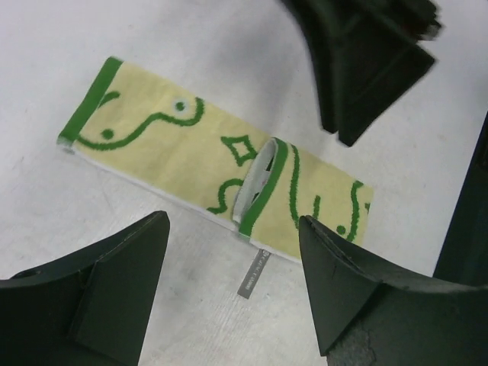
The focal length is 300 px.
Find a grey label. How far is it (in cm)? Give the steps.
Location: (253, 274)
Opposite edges: (242, 296), (265, 251)
Size in the image = sqrt((265 - 242)^2 + (296 - 251)^2) = 51 px
Physical size ≈ 5.4 cm
Distance from the camera = focal length * physical size / size in the image = 300 * 5.4 / 51 = 31.8 cm
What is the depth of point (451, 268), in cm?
39.5
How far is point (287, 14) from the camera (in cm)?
41.4
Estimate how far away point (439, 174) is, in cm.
42.5
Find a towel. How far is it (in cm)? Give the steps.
Location: (142, 129)
Opposite edges: (83, 99), (361, 237)
Size in the image = sqrt((361 - 83)^2 + (237 - 99)^2) = 310 px
Physical size ≈ 34.1 cm
Distance from the camera = focal length * physical size / size in the image = 300 * 34.1 / 310 = 33.0 cm
